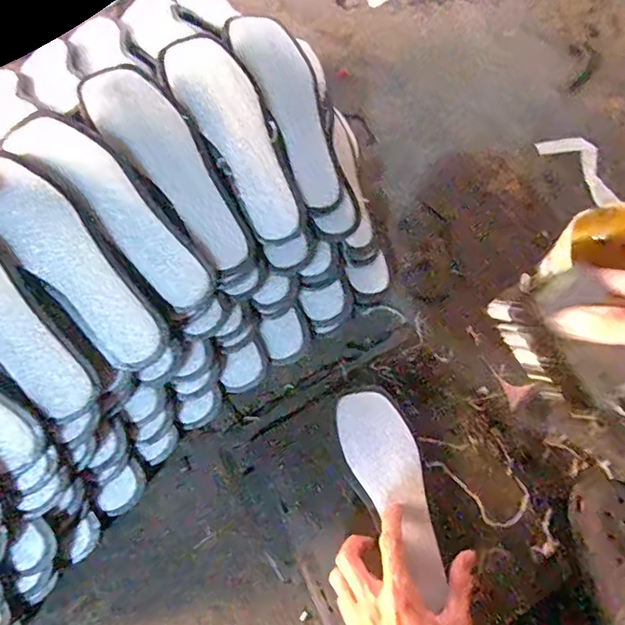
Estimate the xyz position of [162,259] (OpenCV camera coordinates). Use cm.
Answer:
(-14.5, -5.1, 50.1)

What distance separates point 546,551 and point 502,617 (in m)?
0.08

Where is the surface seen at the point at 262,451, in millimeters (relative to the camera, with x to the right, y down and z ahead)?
(-58, 163, 609)

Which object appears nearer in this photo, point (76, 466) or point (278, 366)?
point (76, 466)

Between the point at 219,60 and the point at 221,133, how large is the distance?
0.08 meters

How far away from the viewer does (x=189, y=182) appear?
20.20 inches

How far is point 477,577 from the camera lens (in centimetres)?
53.1

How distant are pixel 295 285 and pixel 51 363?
268 mm

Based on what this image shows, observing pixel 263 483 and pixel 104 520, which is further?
pixel 263 483

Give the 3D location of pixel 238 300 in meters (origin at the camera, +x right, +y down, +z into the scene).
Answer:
(-0.081, -0.013, 0.569)

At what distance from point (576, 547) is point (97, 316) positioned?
0.52 meters

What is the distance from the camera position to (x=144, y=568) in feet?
1.82

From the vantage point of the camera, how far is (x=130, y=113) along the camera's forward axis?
49.8 centimetres

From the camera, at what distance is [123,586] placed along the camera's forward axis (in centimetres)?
54.7

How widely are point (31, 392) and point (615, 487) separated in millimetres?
579

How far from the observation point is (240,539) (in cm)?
57.8

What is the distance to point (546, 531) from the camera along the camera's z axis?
21.01 inches

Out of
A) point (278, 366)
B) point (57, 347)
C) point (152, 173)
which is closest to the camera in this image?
point (57, 347)

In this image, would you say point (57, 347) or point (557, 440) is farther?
point (557, 440)

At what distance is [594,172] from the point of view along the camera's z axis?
75.3 cm

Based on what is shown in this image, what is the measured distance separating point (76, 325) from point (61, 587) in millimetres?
278

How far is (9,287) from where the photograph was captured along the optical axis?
1.462 ft

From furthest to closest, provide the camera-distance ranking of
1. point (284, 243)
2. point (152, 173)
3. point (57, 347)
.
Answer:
point (284, 243) → point (152, 173) → point (57, 347)
